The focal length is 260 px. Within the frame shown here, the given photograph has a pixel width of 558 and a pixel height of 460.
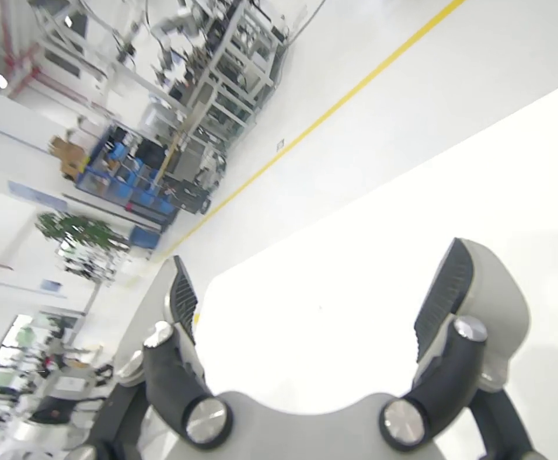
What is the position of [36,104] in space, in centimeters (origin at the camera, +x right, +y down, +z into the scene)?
(-443.4, -232.4, 552.0)

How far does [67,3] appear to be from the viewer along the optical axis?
351.8 cm

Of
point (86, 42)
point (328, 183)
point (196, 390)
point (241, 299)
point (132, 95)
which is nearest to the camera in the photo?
point (196, 390)

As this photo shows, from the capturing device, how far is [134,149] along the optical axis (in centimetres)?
425.2

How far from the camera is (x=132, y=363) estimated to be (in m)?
0.081

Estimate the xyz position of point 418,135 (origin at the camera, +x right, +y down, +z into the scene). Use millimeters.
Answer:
(730, -489, 1279)

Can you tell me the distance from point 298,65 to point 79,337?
251.44 inches

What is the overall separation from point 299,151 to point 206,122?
2.283 metres

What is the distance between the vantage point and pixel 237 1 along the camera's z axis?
350.2 centimetres

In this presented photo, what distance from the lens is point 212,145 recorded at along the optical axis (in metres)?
4.111

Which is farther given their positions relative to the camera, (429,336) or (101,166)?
(101,166)

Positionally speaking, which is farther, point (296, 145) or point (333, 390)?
point (296, 145)

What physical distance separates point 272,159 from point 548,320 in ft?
8.851

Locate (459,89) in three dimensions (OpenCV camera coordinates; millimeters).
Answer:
(885, -683, 1183)

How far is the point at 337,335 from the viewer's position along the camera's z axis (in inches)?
14.61

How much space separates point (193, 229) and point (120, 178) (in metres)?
1.556

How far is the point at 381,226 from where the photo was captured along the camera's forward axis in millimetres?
391

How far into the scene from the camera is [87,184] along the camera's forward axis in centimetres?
447.3

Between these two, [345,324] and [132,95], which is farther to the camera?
[132,95]

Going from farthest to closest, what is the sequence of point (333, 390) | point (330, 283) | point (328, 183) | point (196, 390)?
1. point (328, 183)
2. point (330, 283)
3. point (333, 390)
4. point (196, 390)

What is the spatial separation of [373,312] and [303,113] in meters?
2.620

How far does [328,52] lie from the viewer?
2.729 meters

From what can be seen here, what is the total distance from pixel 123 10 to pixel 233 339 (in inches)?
213.25
